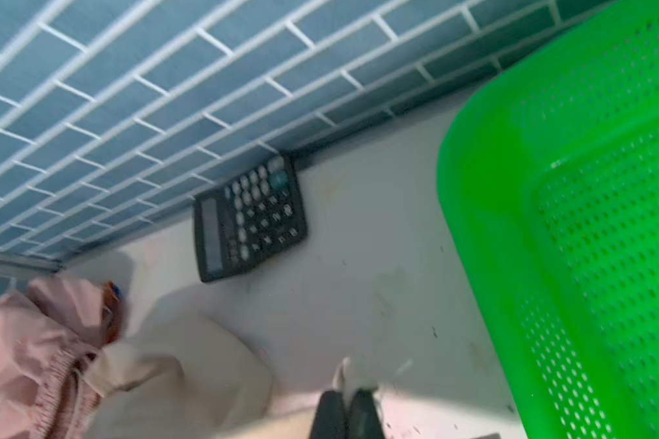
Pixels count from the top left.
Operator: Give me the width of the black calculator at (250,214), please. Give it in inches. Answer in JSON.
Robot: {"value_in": 5.9}
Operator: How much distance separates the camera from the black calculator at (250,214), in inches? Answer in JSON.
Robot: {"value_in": 21.1}
